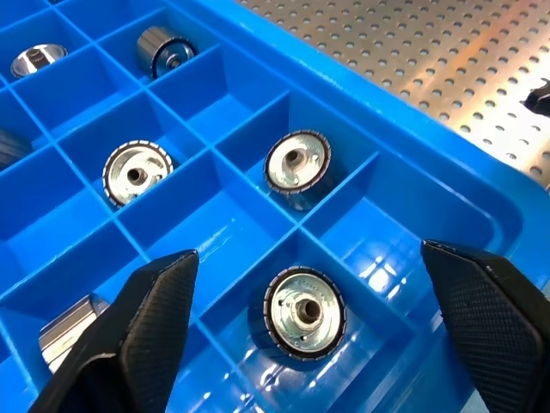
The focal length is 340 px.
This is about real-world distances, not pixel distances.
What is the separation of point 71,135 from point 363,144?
149 mm

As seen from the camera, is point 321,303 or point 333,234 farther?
point 333,234

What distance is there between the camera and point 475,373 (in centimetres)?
7.7

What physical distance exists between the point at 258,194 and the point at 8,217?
134 mm

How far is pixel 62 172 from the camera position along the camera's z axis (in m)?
0.181

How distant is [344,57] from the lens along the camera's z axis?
0.986 ft

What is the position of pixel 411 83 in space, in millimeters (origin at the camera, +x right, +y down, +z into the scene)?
(115, -105, 285)

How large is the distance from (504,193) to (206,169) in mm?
131

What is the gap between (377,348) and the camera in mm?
153

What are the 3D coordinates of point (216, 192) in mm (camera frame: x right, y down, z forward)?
(-34, -9, 194)

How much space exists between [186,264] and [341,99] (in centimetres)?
10.7

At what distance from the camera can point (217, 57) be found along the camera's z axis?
206mm

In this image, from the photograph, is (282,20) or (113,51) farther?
(282,20)

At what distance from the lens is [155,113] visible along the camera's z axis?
7.85 inches

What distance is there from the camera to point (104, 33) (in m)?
0.239

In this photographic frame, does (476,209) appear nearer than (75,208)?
Yes

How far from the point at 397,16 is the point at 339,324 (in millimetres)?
315

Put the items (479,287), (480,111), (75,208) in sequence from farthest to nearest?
(480,111)
(75,208)
(479,287)

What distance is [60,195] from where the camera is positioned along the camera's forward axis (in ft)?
0.621

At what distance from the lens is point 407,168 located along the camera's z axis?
0.492ft

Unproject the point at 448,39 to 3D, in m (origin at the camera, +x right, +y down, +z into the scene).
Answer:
(0.161, -0.158, 0.312)

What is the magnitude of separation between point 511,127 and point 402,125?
0.179 metres

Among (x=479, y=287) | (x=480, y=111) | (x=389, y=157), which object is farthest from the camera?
(x=480, y=111)
